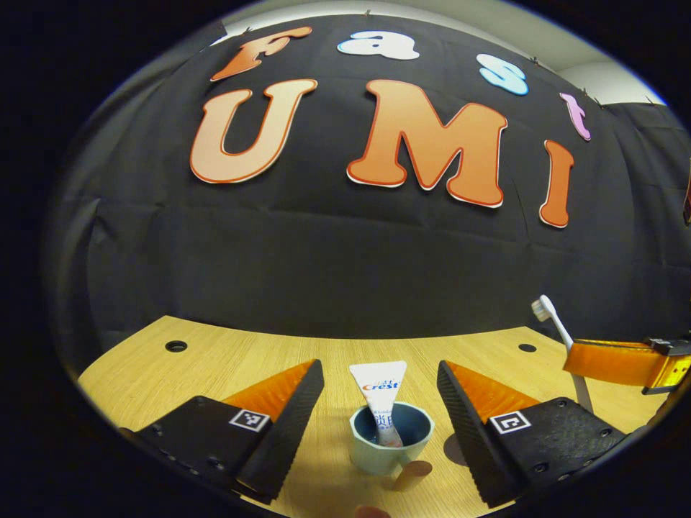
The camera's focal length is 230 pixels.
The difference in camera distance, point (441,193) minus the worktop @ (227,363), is 3.3 inches.
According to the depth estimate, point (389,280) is 20.2 inches from the camera.
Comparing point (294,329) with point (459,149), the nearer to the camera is point (459,149).
